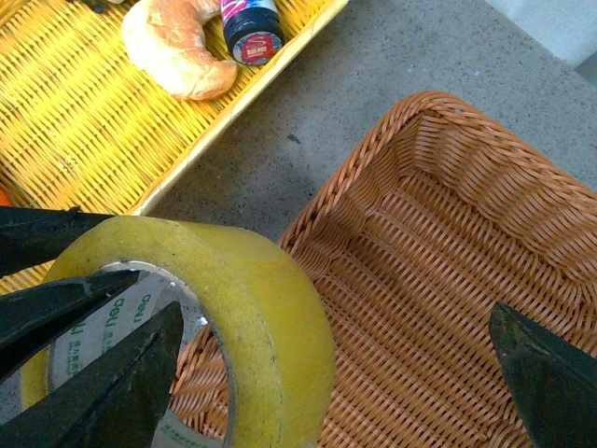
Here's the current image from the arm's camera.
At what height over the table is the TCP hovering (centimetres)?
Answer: The drop is 20.5 centimeters.
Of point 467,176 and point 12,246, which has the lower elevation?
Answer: It's point 467,176.
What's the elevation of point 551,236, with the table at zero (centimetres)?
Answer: Its height is 3.2 centimeters.
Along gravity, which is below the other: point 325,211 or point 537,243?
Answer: It's point 537,243.
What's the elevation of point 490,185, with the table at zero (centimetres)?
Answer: It's 3.6 centimeters up.
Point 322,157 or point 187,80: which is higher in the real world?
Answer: Point 187,80 is higher.
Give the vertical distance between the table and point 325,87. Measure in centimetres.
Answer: It's 0.0 centimeters up.
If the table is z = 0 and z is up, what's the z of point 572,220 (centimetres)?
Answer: Its height is 5.2 centimeters.
